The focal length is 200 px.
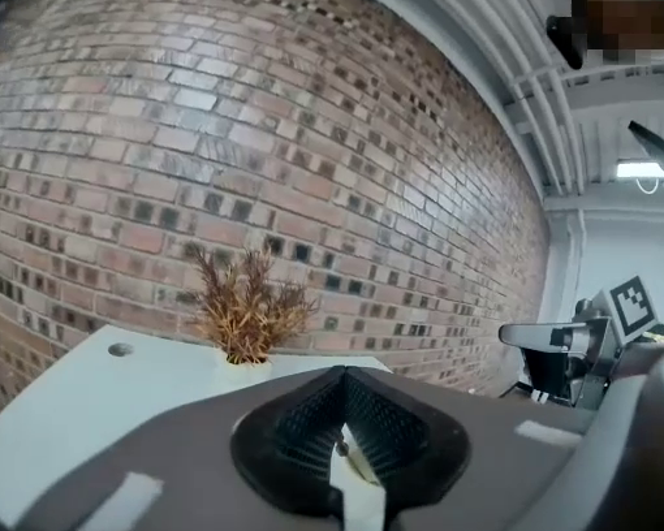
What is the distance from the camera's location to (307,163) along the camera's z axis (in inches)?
19.56

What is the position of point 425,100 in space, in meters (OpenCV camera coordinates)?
(0.388, -0.712, 0.652)

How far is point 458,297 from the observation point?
842 mm

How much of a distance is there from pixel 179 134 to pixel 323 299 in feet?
1.880

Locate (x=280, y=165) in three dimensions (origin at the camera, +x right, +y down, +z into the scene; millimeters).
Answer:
(-132, -255, 469)

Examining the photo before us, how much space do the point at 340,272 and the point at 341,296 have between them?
0.234 ft

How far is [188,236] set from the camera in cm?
40.0

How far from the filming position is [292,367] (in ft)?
1.513

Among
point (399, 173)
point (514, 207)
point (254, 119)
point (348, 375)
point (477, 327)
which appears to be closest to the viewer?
point (348, 375)

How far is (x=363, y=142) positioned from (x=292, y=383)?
0.658 m

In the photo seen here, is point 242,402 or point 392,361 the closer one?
point 242,402

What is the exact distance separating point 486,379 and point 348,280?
160.4 cm

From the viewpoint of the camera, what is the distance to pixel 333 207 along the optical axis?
1.772 feet

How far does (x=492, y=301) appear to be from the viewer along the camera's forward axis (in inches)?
40.67

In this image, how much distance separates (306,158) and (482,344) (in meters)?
1.441

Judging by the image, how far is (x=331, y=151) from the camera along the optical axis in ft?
1.702

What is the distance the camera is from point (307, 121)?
481 mm

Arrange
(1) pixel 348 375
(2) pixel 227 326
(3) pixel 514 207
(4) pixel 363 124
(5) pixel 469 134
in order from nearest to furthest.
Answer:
(1) pixel 348 375 → (2) pixel 227 326 → (4) pixel 363 124 → (5) pixel 469 134 → (3) pixel 514 207

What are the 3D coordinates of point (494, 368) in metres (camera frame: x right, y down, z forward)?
(1.374, 0.874, 1.241)

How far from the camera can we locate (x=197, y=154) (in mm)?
384

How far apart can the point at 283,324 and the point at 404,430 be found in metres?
0.262

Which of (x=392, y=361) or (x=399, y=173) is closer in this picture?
(x=399, y=173)

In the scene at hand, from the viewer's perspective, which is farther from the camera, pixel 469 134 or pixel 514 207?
pixel 514 207
